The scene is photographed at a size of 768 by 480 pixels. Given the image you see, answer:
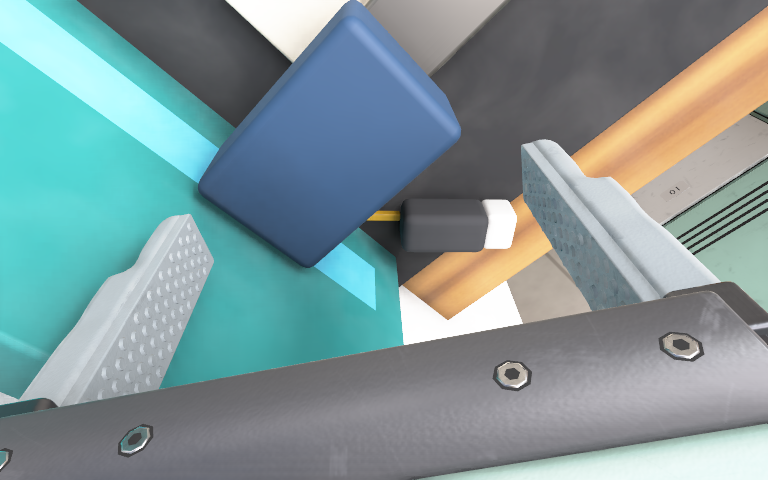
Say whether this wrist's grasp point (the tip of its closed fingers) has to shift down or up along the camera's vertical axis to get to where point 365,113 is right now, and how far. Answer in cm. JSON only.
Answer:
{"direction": "up", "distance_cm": 3.6}

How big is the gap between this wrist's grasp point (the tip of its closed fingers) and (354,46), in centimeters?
5.5

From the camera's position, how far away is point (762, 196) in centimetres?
53.7

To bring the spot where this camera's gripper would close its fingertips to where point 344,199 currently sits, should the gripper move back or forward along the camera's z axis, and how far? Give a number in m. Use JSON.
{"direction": "forward", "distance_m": 0.040}

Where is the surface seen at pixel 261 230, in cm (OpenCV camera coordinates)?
(-5.2, -0.4, 20.0)

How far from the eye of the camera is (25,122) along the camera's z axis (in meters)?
0.153

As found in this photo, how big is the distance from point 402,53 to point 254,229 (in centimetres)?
9.5

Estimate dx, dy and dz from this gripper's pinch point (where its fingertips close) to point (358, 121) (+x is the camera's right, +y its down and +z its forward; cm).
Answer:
(-0.1, -3.3, 2.2)

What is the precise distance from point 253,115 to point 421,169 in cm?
7.0

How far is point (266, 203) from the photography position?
19.2 cm

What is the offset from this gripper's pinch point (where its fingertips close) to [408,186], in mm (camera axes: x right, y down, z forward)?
(23, -21, 128)

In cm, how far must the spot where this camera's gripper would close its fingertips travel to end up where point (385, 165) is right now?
3.8

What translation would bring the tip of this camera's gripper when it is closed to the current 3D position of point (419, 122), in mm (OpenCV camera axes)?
(22, -33, 23)

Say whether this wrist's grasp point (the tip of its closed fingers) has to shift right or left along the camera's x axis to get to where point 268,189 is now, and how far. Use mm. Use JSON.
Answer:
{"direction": "left", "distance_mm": 38}

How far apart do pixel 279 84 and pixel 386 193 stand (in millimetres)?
60

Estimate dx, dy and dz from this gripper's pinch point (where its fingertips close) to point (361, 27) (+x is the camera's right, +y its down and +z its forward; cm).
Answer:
(0.1, -6.0, 0.5)

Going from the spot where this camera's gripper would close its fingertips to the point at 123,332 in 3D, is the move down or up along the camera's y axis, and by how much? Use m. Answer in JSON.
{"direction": "down", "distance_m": 0.032}

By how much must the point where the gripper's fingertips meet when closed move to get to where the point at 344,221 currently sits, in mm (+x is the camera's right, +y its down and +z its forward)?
(-9, 3, 46)

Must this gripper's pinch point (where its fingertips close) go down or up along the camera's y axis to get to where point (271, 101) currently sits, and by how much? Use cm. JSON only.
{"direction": "up", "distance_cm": 4.0}

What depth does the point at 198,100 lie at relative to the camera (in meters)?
0.244
